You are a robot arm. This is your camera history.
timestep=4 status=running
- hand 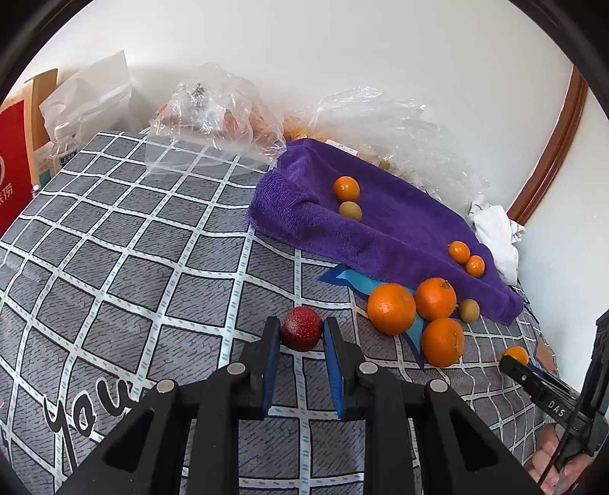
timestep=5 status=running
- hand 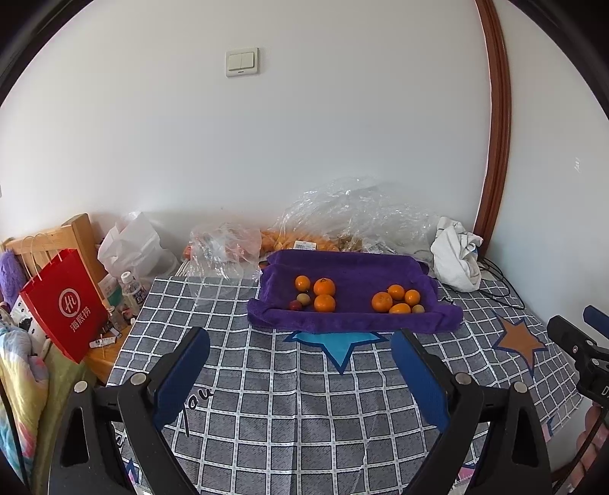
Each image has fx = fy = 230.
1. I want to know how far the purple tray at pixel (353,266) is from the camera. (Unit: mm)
around 551 millimetres
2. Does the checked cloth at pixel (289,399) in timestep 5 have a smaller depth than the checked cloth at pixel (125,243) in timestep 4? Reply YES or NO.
NO
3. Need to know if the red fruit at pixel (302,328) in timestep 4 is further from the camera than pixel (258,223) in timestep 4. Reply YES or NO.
NO
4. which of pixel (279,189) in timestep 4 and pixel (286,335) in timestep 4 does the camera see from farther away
pixel (279,189) in timestep 4
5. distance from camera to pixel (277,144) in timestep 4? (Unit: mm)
around 245 millimetres
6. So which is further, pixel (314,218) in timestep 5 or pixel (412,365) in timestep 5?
pixel (314,218) in timestep 5
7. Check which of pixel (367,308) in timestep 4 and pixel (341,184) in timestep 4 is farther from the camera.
pixel (341,184) in timestep 4
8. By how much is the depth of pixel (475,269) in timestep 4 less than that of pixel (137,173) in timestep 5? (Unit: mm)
291 millimetres
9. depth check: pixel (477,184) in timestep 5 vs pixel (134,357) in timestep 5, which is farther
pixel (477,184) in timestep 5
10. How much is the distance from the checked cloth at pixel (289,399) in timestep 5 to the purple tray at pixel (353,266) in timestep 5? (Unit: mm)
around 352 millimetres
